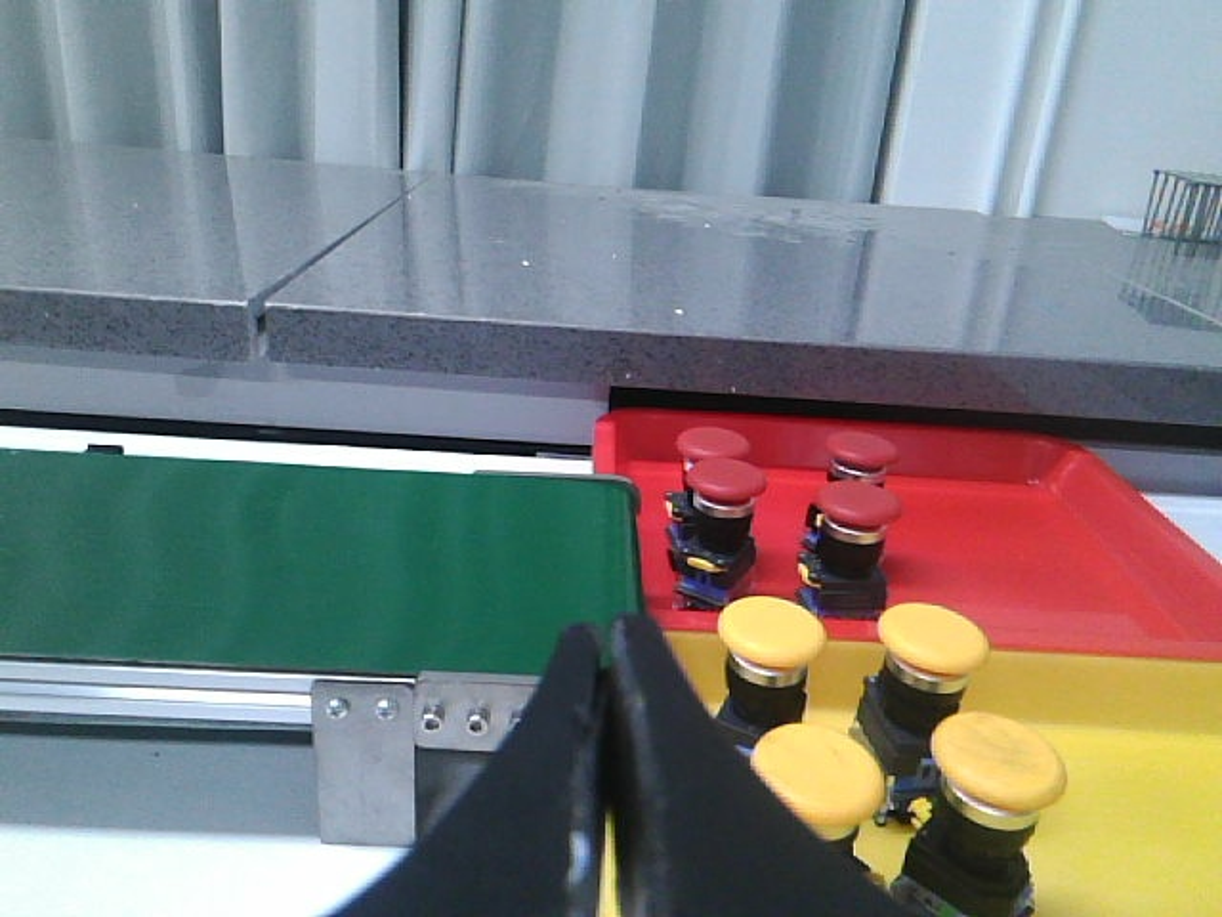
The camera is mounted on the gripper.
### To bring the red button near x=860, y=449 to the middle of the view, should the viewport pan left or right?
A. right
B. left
A

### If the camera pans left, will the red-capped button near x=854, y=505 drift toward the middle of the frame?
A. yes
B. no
B

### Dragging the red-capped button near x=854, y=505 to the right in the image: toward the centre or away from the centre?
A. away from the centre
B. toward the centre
A

